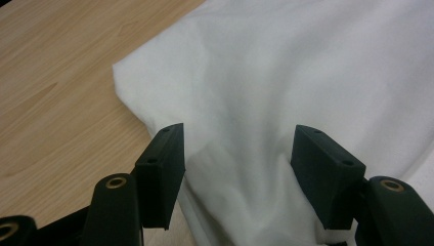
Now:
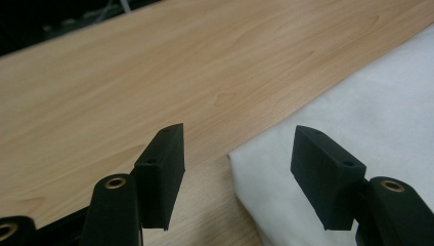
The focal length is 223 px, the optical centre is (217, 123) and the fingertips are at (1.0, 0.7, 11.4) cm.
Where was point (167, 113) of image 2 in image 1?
[77, 53]
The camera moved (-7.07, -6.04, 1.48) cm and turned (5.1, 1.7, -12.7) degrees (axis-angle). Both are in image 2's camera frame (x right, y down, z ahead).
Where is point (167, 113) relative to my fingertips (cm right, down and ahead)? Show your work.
Same point in image 1: (77, 53)
Lens distortion: small
With the camera's turn undone = (77, 53) rotated by (-5.1, -1.7, 12.7) degrees = (89, 44)
Shift in x = 89 - 167 = -78 px
Pixels from centre = 89 - 217 = -128 px
Depth = (focal length · move right - pixels from centre · move ahead) / shift = (223 · (-7.07) - (-128) · 1.48) / (-78) = (-1576.61 - (-189.44)) / (-78) = -1387.17 / (-78) = 17.8 cm
Right of the camera = (x - centre x) · depth / focal length = (167 - 217) · 17.8 / 223 = -4.0 cm
Down from the camera = (y - centre y) · depth / focal length = (113 - 123) · 17.8 / 223 = -0.8 cm
From the fingertips = (right, down, depth) - fingertips = (-4.0, -0.8, 17.8) - (1.0, 0.7, 11.4) = (-5.0, -1.5, 6.4) cm
Between the fingers? no
